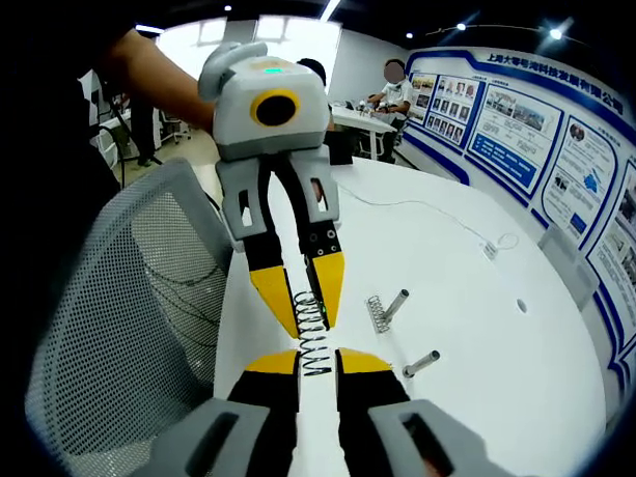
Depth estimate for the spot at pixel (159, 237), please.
Its depth is about 0.208 meters.
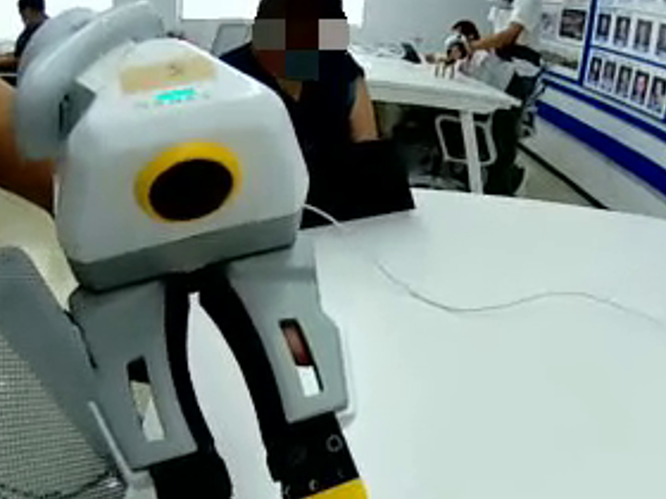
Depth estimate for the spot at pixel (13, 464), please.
Its depth is about 0.236 meters.
